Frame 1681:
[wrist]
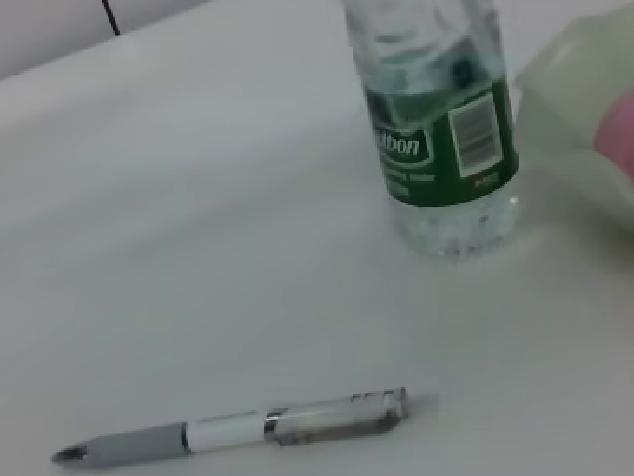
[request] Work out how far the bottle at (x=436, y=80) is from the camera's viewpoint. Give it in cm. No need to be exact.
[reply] 42 cm
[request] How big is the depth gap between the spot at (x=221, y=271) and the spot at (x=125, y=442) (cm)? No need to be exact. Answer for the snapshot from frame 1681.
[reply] 10 cm
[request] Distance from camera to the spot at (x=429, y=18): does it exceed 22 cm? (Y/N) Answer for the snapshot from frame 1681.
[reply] Y
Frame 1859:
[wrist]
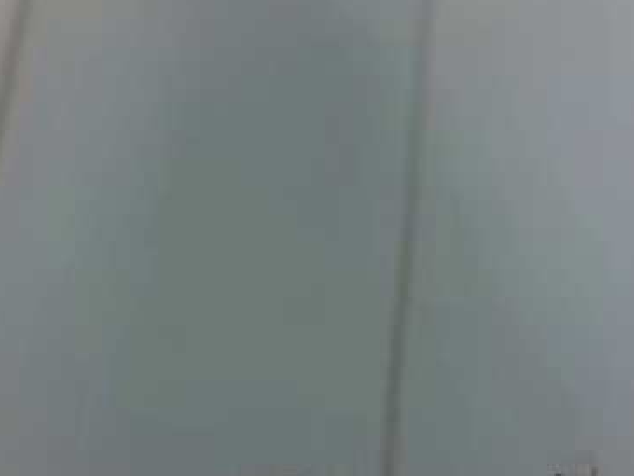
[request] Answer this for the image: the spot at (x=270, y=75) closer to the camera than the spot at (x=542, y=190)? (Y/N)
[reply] N
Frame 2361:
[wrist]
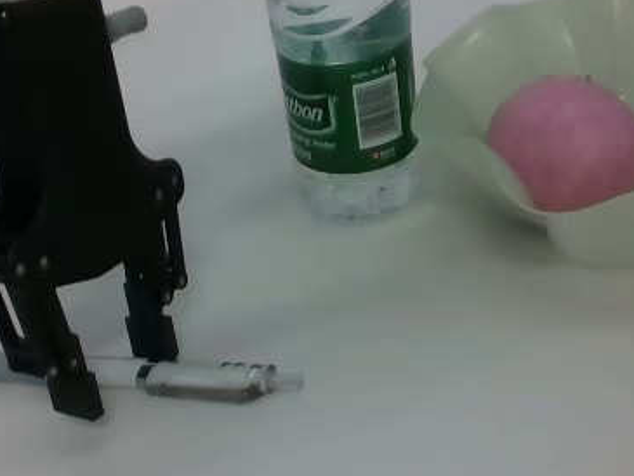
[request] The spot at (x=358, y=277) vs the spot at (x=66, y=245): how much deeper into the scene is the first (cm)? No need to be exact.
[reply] 11 cm
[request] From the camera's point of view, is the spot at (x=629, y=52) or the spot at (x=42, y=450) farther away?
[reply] The spot at (x=629, y=52)
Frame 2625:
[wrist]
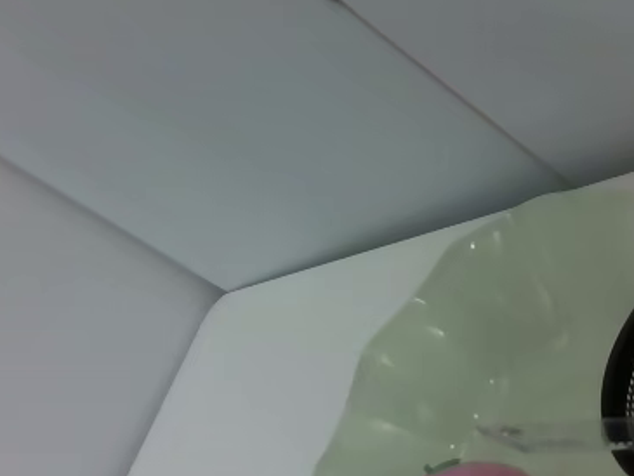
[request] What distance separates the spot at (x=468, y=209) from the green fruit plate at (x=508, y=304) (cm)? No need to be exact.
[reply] 17 cm
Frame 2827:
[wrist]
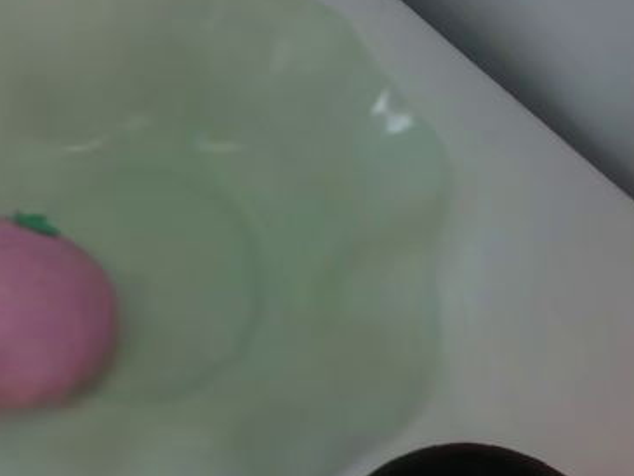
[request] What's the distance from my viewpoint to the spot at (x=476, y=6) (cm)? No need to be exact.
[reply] 44 cm
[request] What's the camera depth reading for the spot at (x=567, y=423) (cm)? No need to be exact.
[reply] 37 cm
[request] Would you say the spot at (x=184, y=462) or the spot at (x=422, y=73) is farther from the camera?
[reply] The spot at (x=422, y=73)
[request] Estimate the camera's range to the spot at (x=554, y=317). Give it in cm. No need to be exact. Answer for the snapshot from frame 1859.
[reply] 53 cm
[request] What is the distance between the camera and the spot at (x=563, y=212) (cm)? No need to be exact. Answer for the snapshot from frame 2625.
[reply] 46 cm
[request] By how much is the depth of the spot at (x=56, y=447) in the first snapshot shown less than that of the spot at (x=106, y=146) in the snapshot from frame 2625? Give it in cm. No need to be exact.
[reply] 34 cm
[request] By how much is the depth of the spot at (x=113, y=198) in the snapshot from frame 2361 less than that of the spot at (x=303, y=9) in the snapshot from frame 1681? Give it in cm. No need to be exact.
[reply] 43 cm
